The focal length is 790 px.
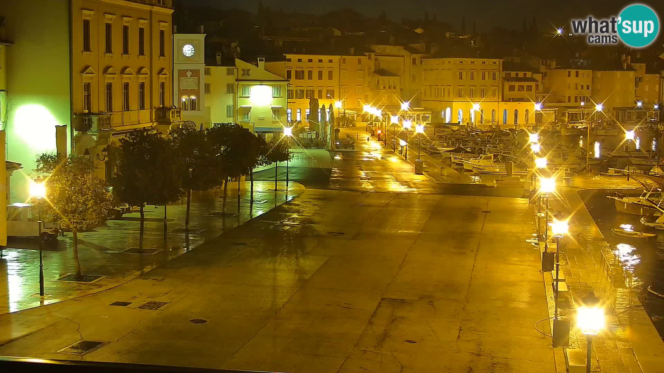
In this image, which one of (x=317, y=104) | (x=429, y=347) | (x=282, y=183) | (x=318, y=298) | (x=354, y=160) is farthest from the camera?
(x=317, y=104)

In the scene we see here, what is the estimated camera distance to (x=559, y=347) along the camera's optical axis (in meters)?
15.1

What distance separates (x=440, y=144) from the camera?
257ft

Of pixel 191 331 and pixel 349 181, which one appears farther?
pixel 349 181

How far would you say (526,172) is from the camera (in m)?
51.9

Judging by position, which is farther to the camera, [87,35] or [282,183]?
[282,183]

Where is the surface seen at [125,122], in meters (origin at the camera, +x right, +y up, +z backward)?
(-9.22, 2.87, -35.44)

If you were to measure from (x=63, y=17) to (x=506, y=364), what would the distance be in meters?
24.0

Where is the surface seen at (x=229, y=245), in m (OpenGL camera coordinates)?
(-3.34, -1.93, -25.81)

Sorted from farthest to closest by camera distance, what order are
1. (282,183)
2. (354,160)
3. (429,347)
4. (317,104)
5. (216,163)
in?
(317,104), (354,160), (282,183), (216,163), (429,347)

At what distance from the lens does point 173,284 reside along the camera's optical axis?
20156 millimetres

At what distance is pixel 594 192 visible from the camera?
44812 millimetres

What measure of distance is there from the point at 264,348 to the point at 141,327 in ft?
9.58

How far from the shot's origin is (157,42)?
128 feet

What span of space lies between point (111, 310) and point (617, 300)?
12.5 metres

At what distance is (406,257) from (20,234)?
1208cm

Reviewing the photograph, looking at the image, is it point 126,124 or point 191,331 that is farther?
point 126,124

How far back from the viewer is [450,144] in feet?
262

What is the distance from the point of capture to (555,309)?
15.7m

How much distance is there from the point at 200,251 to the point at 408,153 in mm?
40160

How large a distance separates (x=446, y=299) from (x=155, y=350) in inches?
294

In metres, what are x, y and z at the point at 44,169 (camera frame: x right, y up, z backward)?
(-8.08, 0.48, -22.31)

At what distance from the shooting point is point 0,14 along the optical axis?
31.2 m
